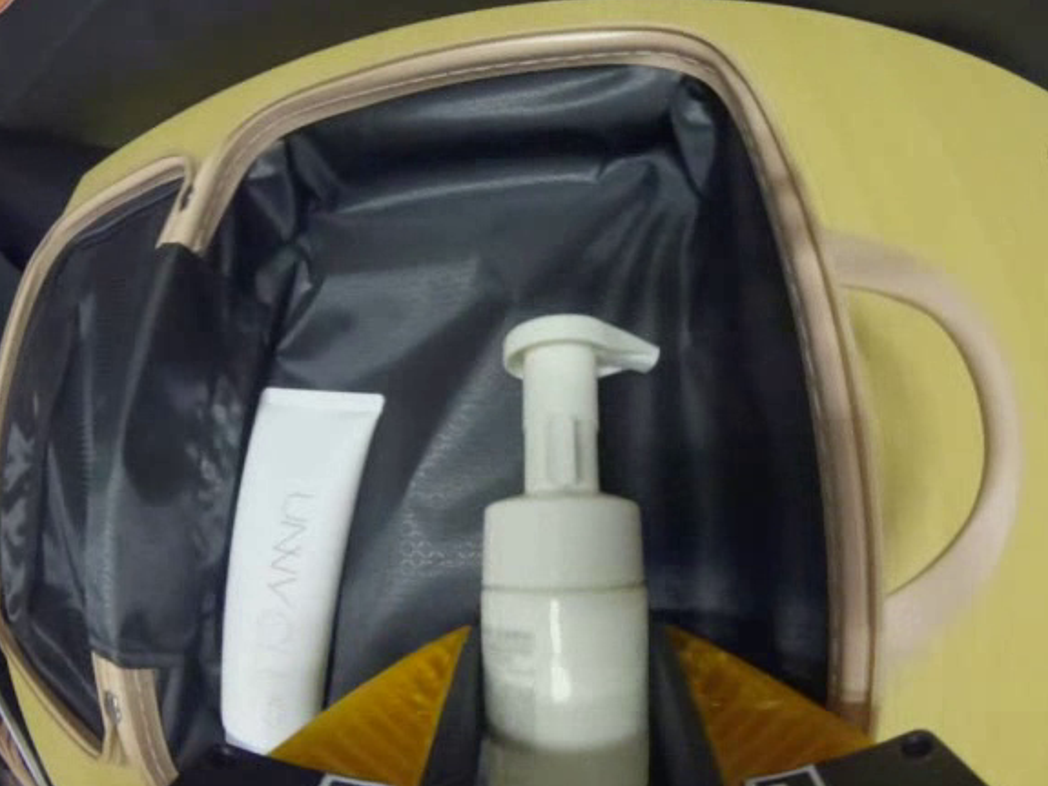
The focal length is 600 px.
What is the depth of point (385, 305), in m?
0.27
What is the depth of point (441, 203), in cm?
28.0
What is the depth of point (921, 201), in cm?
27.9
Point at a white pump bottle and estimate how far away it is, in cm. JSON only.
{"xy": [564, 633], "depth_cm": 11.3}
